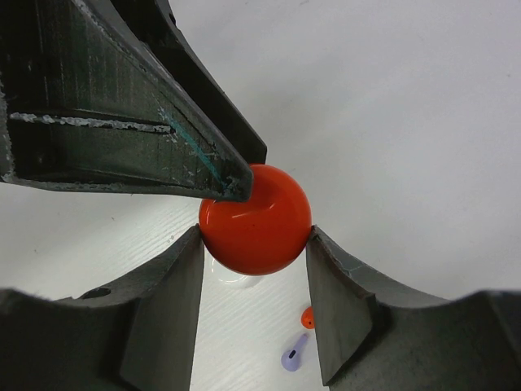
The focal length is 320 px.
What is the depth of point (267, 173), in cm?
13.1
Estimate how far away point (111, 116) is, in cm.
11.0
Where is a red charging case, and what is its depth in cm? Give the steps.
Location: (256, 220)
Edges: (214, 256), (302, 189)
Apparent size = sqrt((302 - 214)**2 + (256 - 189)**2) = 111 px
Actual size ~ 4.7 cm
Depth = focal length * actual size / apparent size = 320 * 4.7 / 111 = 13.5 cm
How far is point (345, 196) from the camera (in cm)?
29.8
